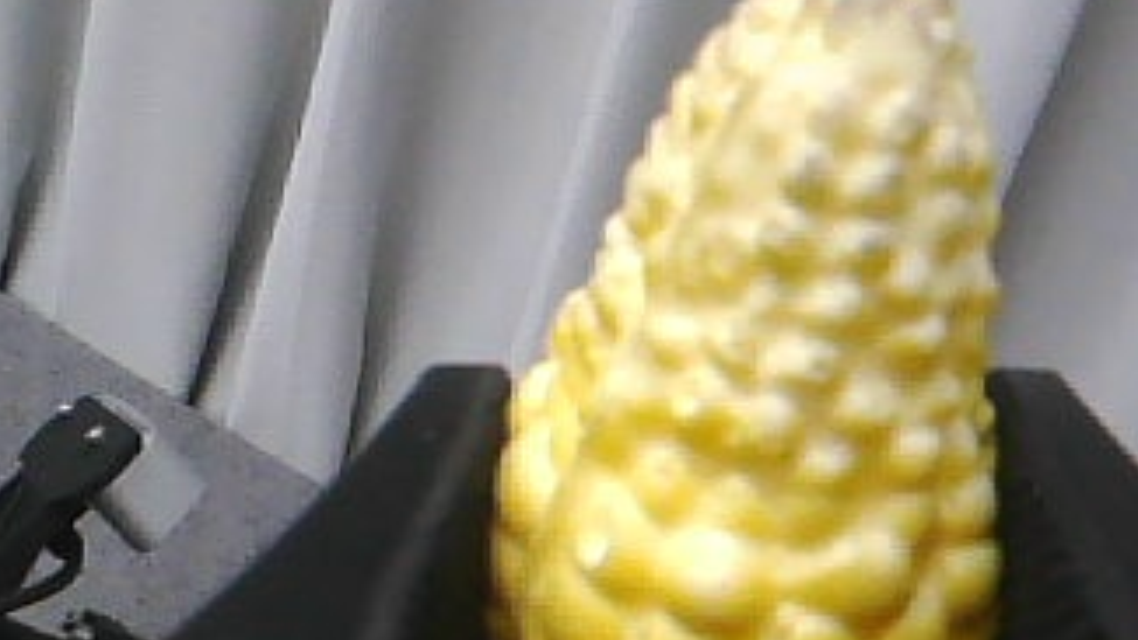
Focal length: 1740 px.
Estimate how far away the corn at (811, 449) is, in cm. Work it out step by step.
Physical size ≈ 2.8 cm
Edges: (509, 443), (988, 453)
Size in pixels = sqrt((988 - 509)^2 + (453 - 443)^2) = 479 px
Distance from the camera = focal length * physical size / size in pixels = 1740 * 2.8 / 479 = 10.2 cm
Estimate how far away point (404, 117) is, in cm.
76.3
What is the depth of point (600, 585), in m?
0.094
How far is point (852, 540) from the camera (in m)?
0.095
